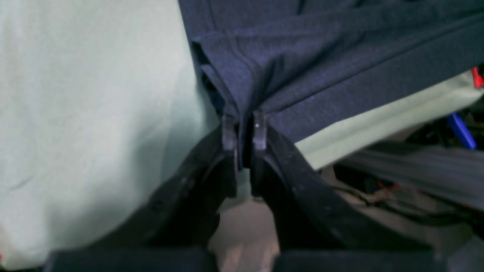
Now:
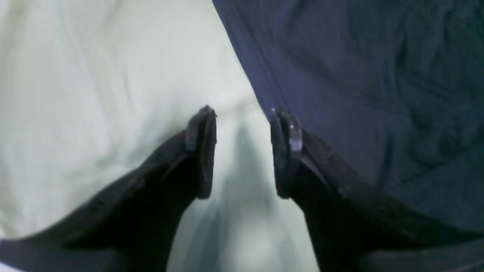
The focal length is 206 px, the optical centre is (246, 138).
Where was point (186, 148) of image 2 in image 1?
on the gripper
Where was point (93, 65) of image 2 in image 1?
out of view
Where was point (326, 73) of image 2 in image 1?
out of view
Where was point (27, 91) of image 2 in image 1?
out of view
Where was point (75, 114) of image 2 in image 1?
out of view
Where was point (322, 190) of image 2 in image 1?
on the gripper
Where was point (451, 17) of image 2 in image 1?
out of view
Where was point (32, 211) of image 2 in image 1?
out of view
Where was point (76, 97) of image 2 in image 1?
out of view
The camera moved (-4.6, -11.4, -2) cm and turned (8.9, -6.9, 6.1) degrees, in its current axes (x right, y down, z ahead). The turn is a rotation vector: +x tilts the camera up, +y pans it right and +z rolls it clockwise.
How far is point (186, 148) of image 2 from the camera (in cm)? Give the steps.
In image 1: it moves with the camera, so can't triangulate
Depth by eye ≈ 8.0 cm
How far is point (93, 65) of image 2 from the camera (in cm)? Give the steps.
In image 1: out of view, so can't triangulate
Depth by eye ≈ 18.7 cm
